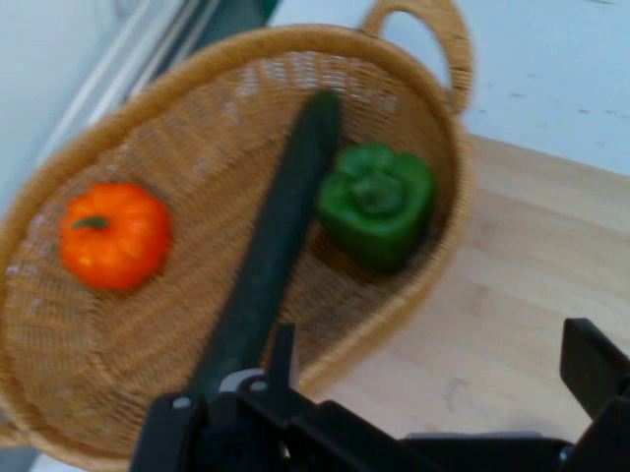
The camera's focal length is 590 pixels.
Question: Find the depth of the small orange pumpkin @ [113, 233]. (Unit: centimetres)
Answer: 42.7 centimeters

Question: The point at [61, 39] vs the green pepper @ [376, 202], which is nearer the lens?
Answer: the green pepper @ [376, 202]

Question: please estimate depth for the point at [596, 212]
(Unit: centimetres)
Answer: 42.1 centimeters

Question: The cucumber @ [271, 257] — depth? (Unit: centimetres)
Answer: 39.9 centimeters

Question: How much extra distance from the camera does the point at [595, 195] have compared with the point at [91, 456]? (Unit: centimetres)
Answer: 7.9 centimeters

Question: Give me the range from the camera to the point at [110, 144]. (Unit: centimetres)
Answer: 46.7 centimeters

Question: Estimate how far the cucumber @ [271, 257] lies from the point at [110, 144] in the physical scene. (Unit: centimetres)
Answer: 17.0 centimeters

